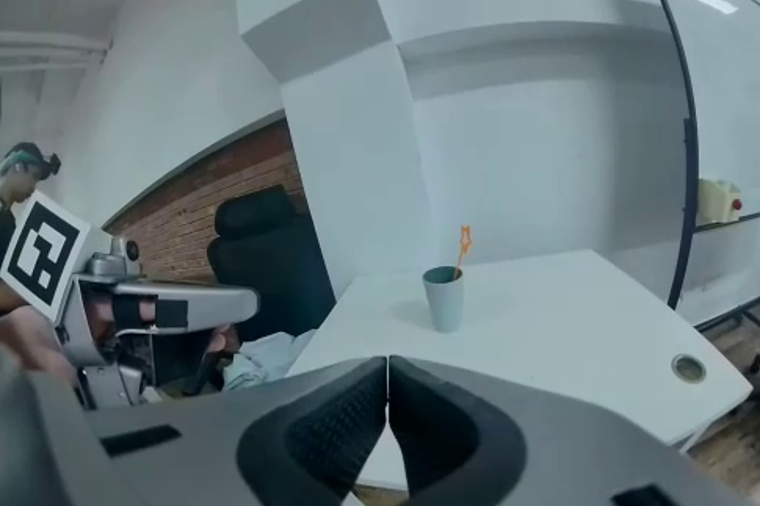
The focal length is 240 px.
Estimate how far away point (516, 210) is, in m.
0.81
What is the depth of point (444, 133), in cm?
78.5
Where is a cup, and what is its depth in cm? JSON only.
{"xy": [445, 290], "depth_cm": 41.5}
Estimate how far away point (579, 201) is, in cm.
74.0
